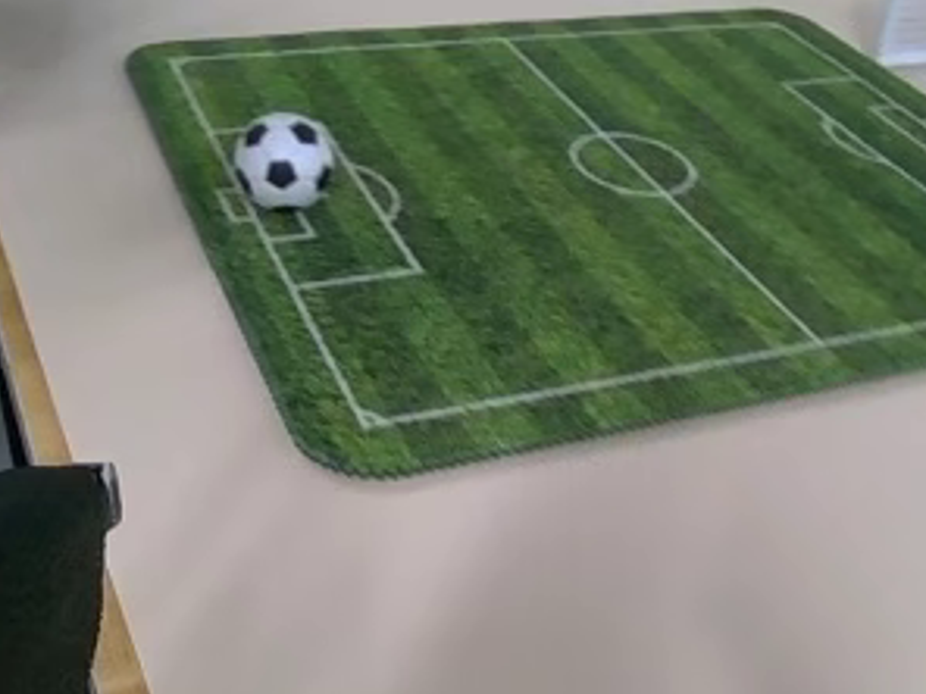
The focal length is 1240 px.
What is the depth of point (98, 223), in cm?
28.7
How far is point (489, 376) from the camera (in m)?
0.251
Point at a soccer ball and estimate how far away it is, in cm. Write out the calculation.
Pixel: (283, 160)
Edge pixels: (236, 160), (333, 160)
Apparent size = 333 - 236 = 97 px
Actual size ~ 2.2 cm
Distance from the camera = focal length * actual size / apparent size = 1240 * 2.2 / 97 = 28.1 cm
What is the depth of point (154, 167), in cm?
31.1
